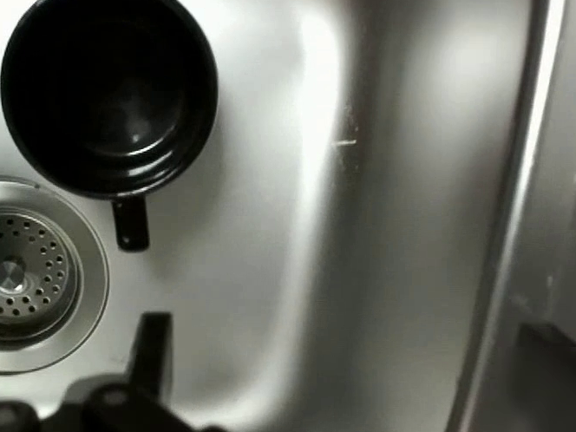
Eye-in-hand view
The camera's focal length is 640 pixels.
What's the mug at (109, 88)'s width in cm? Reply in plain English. The estimated width of the mug at (109, 88) is 8.7 cm.
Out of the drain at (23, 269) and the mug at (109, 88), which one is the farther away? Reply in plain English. Of the pair the drain at (23, 269) and the mug at (109, 88), the one farther out is the drain.
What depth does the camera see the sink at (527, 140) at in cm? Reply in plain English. Along the camera's viewing axis, the sink at (527, 140) is 25.5 cm out.
